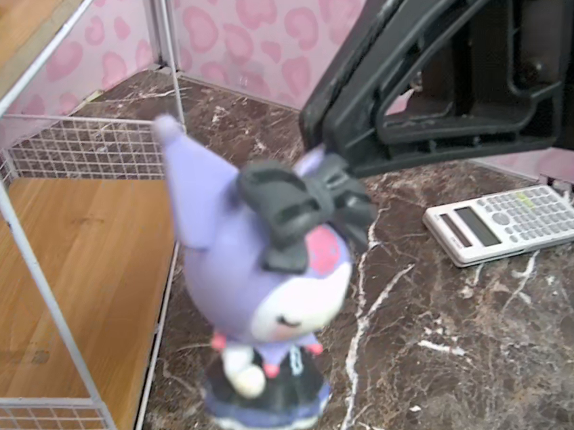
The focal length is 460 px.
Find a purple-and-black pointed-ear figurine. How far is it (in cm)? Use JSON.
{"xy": [269, 221], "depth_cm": 8.0}
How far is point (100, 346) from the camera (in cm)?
36.5
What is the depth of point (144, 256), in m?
0.44
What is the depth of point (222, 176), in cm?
8.5
